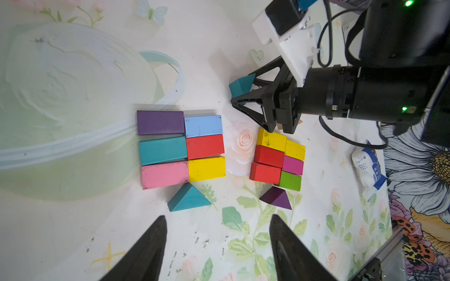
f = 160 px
[INFO] required lateral move for the teal block at <188, 198>: left
[INFO] TCP lateral offset to the triangle at <274, 197>: 9.8 cm right
[INFO] axial distance tip to the triangle at <274, 197>: 14.4 cm
[INFO] the green brick at <289, 180> lateral offset from jaws: 13.9 cm right
[INFO] the teal block at <188, 198> forward separation from the gripper tips along the gripper's axis: 9.0 cm
